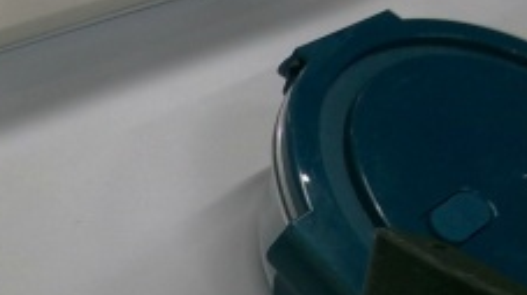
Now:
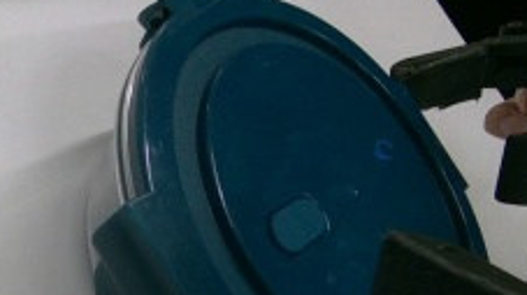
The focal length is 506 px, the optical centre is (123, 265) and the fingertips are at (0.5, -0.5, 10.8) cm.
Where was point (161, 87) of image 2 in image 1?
[305, 123]
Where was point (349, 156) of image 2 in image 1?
[510, 146]
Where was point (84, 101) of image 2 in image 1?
[242, 147]
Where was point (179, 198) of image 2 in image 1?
[336, 212]
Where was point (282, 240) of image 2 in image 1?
[443, 233]
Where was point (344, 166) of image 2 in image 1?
[506, 155]
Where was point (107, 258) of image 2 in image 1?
[282, 271]
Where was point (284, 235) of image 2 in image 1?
[445, 228]
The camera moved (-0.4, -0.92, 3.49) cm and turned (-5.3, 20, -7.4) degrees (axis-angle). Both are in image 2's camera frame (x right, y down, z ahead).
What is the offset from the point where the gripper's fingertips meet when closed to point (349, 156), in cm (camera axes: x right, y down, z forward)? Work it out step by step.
Same point in image 1: (510, 146)
Lens distortion: small
Corrected for the turn = (510, 146) rotated by (5.3, -20, 7.4) degrees = (299, 154)
Shift in x = 299 − 349 = -50 px
Pixels from centre = 299 − 123 = 176 px
Depth = (focal length × move right − pixels from centre × move ahead) ÷ shift = (506 × (-0.4) − 176 × 3.49) ÷ (-50) = (-202.4 − 614.24) ÷ (-50) = -816.64 ÷ (-50) = 16.3 cm
Right of the camera = (x − centre x) × depth ÷ focal length = (349 − 123) × 16.3 ÷ 506 = 7.3 cm
Down from the camera = (y − centre y) × depth ÷ focal length = (156 − 265) × 16.3 ÷ 506 = -3.5 cm
From the fingertips = (right, down, depth) − fingertips = (7.3, -3.5, 16.3) − (0.5, -0.5, 10.8) = (6.8, -3.0, 5.5) cm
Between the fingers? no
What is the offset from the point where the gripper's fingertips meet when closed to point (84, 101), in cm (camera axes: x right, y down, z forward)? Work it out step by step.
Same point in image 1: (242, 147)
Lens distortion: small
Corrected for the turn = (242, 147) rotated by (5.3, -20, 7.4) degrees = (81, 105)
Shift in y = 105 − 101 = 4 px, too small to triangulate
Depth by eye ≈ 21.1 cm
Right of the camera = (x − centre x) × depth ÷ focal length = (84 − 123) × 21.1 ÷ 506 = -1.6 cm
Down from the camera = (y − centre y) × depth ÷ focal length = (101 − 265) × 21.1 ÷ 506 = -6.8 cm
From the fingertips = (right, down, depth) − fingertips = (-1.6, -6.8, 21.1) − (0.5, -0.5, 10.8) = (-2.1, -6.3, 10.3) cm
Between the fingers? no
